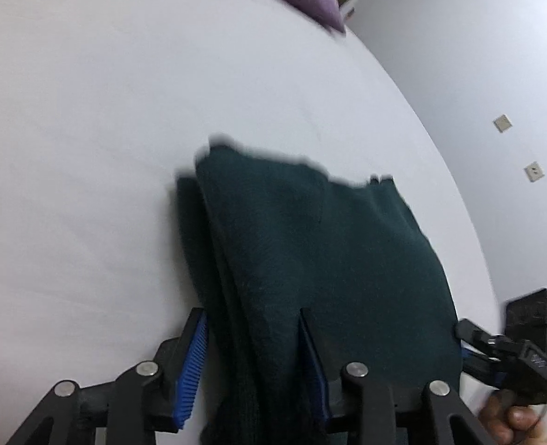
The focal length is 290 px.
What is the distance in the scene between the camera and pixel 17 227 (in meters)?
0.10

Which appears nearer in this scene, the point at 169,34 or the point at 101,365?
the point at 101,365

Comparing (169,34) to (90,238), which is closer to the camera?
(90,238)

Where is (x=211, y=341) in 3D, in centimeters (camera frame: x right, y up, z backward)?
(-2.8, -5.6, -12.3)

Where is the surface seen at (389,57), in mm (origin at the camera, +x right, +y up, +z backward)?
(894, 1244, -1767)

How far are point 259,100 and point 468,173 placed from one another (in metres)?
1.48

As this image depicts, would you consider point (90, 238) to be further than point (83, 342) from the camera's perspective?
Yes

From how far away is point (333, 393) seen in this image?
6.8 centimetres

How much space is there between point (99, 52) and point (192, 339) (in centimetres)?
24.0

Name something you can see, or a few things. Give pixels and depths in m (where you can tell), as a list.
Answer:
- white wall (506, 103)
- dark green knitted garment (319, 243)
- white bed sheet (38, 151): 0.119 m

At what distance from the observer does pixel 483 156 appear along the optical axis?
121.2 centimetres

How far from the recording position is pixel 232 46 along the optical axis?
321 millimetres

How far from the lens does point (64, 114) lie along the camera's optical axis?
0.454 feet

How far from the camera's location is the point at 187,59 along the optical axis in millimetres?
248

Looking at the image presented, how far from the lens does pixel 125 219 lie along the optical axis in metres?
0.14

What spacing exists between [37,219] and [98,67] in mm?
143

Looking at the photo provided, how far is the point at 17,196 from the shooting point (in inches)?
4.00

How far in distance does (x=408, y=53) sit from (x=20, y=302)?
2.28 meters
